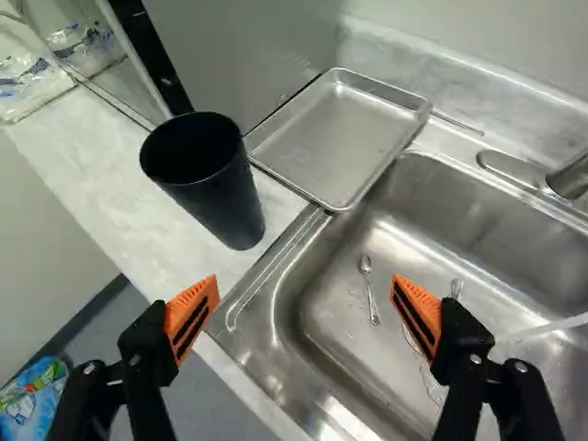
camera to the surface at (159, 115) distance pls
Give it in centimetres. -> 29.7 centimetres
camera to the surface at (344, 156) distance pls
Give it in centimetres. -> 40.0 centimetres
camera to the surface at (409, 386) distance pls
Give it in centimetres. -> 42.3 centimetres
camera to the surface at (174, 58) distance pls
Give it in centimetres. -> 23.6 centimetres
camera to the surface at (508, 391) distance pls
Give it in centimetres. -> 9.7 centimetres
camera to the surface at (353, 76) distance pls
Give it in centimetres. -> 47.5 centimetres
